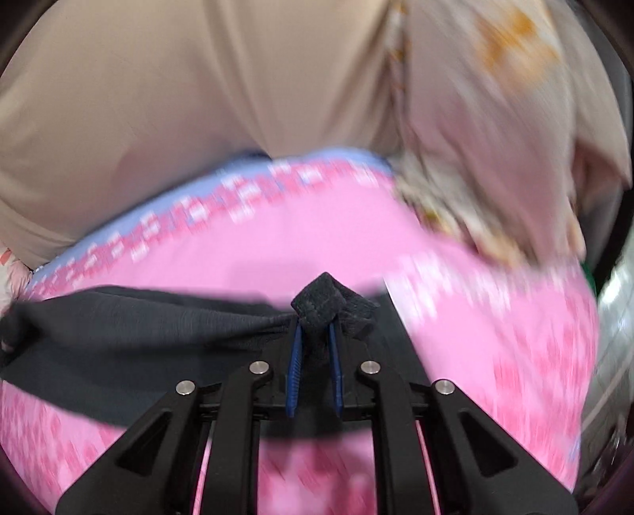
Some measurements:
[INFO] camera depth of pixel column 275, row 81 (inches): 12.2
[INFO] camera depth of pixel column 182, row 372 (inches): 6.3
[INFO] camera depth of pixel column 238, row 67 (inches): 11.1
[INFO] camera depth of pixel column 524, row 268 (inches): 9.5
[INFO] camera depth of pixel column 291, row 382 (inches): 3.0
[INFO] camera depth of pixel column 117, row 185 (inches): 14.4
